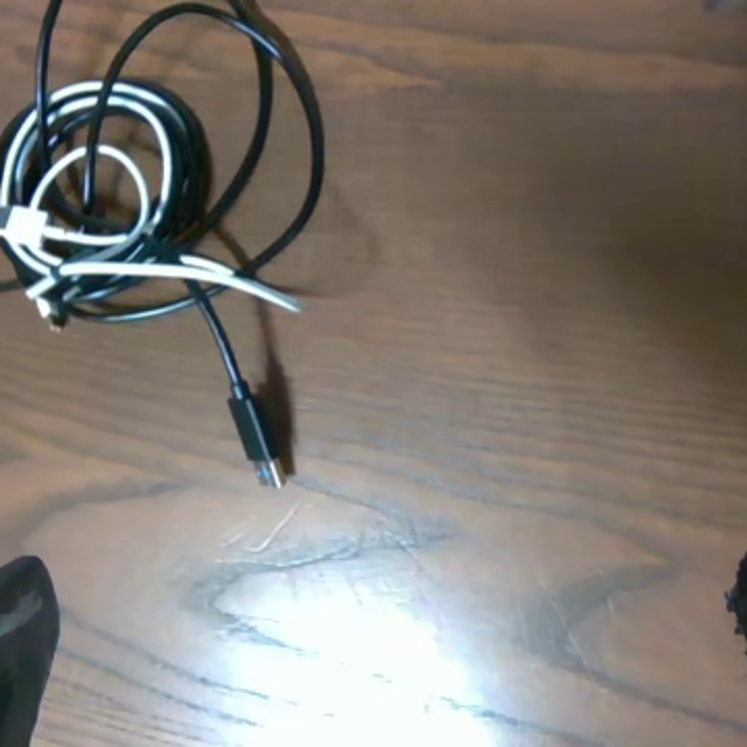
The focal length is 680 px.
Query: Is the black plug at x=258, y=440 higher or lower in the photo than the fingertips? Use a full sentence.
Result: In the photo, the black plug at x=258, y=440 appears higher than the fingertips.
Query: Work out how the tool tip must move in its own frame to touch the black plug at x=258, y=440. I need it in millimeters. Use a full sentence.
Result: Using the gripper's own axes, the move from the fingertips to the black plug at x=258, y=440 is 49 mm to the left, 66 mm down and 160 mm forward.
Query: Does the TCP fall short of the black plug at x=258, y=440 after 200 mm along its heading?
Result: no
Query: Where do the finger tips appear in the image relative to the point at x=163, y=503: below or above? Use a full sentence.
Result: In the image, the finger tips are below the point at x=163, y=503.
